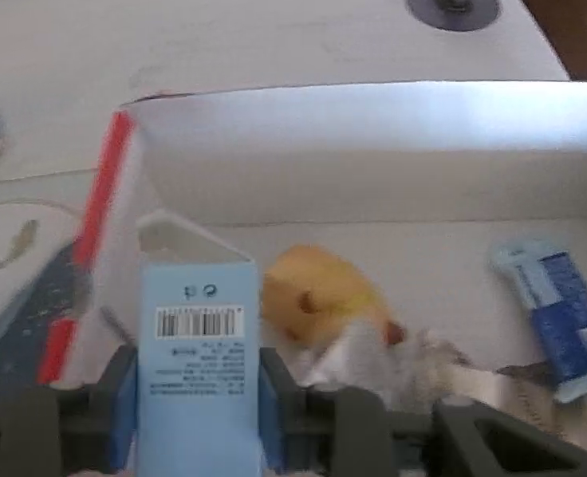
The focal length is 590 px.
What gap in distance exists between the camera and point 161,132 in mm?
303

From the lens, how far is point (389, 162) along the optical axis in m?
0.316

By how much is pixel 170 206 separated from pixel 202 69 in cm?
16.3

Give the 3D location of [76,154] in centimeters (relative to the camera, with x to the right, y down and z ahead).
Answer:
(-16.6, -6.5, 43.1)

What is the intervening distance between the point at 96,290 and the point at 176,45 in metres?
0.306

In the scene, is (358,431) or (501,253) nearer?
(358,431)

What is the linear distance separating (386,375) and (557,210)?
0.163 meters

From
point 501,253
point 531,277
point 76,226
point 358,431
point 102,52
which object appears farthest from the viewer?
point 102,52

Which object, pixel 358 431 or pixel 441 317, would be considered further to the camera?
pixel 441 317

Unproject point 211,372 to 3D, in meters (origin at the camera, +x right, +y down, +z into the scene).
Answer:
(-0.018, 0.030, 0.131)

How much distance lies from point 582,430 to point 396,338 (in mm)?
115

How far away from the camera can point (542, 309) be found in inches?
11.60

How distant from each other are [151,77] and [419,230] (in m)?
0.257

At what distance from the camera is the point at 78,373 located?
23.0 centimetres

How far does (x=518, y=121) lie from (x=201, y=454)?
234 mm

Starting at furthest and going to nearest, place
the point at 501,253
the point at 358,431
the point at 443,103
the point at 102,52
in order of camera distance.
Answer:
the point at 102,52 → the point at 501,253 → the point at 443,103 → the point at 358,431

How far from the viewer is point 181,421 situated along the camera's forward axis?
0.126 m

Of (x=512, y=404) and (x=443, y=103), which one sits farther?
(x=443, y=103)

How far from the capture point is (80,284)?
24.5cm

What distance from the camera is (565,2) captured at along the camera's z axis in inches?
63.65

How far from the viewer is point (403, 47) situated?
451 mm

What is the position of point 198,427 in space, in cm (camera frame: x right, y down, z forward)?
(-2.0, 4.2, 12.6)

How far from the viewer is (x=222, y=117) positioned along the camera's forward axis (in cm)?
29.5
